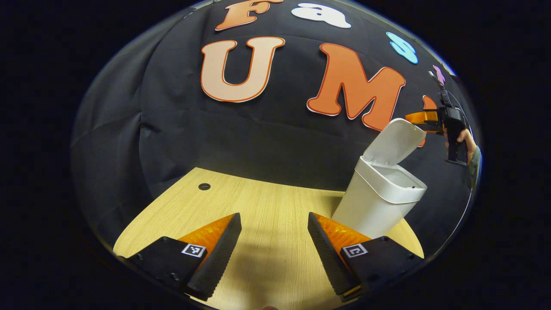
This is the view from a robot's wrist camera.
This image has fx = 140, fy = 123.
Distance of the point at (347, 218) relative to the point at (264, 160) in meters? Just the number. 0.367
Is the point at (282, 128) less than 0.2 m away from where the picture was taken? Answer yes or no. No.
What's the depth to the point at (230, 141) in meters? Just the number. 0.482
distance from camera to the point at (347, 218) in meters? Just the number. 0.326
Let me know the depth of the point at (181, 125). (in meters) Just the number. 0.443
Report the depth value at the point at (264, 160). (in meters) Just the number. 0.517
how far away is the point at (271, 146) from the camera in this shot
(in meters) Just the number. 0.482
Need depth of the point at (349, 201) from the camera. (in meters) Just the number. 0.350
